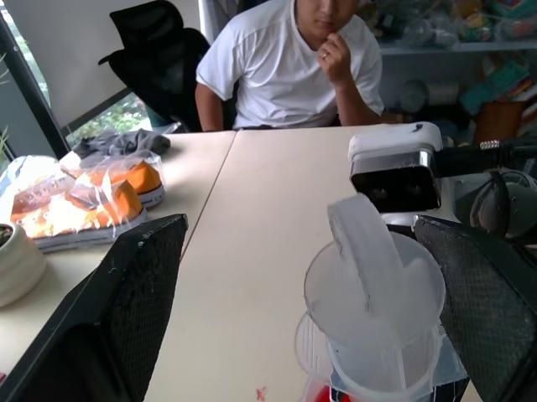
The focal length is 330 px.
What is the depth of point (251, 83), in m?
1.01
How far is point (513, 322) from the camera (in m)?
0.06
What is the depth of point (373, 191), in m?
0.18
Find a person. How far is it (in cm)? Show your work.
Position in the image: (294, 68)
Edges: (198, 67), (382, 60)
Apparent size = √((382 − 198)² + (67 − 60)²) = 184 px
True size ≈ 56.1 cm
Distance = focal length × true size / apparent size = 330 × 56.1 / 184 = 100.6 cm
